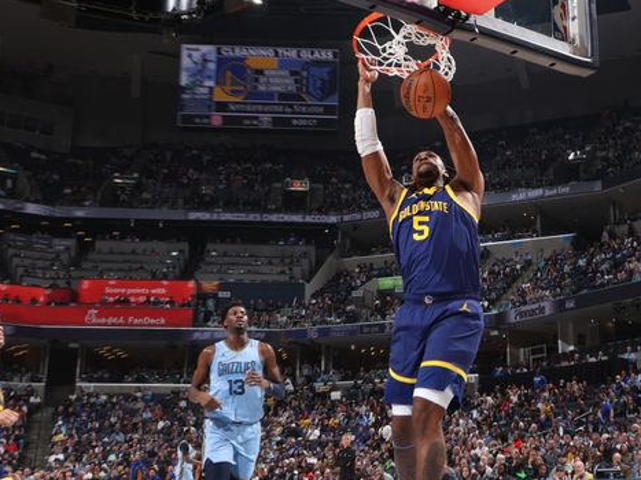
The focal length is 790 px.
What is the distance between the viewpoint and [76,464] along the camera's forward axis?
30.9 meters

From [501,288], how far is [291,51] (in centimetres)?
1447

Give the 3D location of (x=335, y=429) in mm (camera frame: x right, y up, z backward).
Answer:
(548, -6792, -28266)

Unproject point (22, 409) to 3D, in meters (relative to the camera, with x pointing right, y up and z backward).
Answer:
(-12.07, -6.94, -33.62)

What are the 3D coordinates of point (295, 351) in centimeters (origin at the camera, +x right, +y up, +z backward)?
(-117, -542, -3864)

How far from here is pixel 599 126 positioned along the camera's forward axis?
124 feet

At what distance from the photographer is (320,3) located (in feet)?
113

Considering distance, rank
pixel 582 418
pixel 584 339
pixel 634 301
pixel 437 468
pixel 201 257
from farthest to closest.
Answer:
pixel 201 257 > pixel 584 339 > pixel 634 301 > pixel 582 418 > pixel 437 468

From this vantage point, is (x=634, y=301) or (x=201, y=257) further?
(x=201, y=257)

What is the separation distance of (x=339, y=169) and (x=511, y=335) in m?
13.6

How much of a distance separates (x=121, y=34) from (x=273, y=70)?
27.9 ft

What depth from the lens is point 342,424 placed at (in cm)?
2847

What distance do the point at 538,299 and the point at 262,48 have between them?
16940mm

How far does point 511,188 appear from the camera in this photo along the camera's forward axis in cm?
3631

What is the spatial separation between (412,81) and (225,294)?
3423 cm

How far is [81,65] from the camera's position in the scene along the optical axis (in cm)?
4394

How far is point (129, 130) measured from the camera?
46.2m

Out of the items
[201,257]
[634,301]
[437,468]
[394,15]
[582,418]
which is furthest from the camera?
[201,257]

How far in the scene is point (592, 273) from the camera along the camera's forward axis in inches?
1177

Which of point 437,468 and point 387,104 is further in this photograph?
point 387,104

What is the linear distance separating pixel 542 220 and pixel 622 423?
1840 cm

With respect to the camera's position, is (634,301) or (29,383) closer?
(634,301)

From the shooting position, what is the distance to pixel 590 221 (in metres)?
38.1
